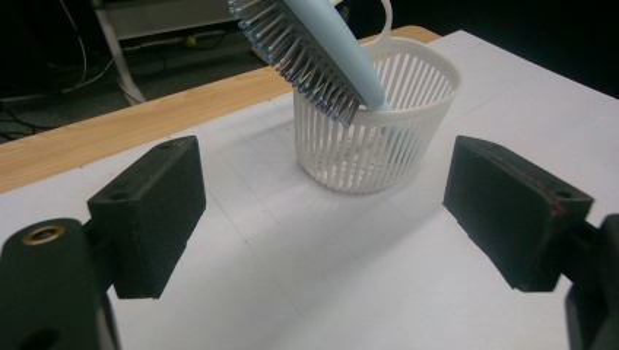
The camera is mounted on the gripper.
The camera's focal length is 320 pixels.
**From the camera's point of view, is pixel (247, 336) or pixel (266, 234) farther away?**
pixel (266, 234)

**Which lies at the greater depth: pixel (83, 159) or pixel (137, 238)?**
pixel (83, 159)

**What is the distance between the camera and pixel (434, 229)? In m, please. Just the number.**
0.264

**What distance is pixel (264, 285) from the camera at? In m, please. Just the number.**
0.220

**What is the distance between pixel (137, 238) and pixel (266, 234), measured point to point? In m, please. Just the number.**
0.183

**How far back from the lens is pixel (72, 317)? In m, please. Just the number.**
0.047

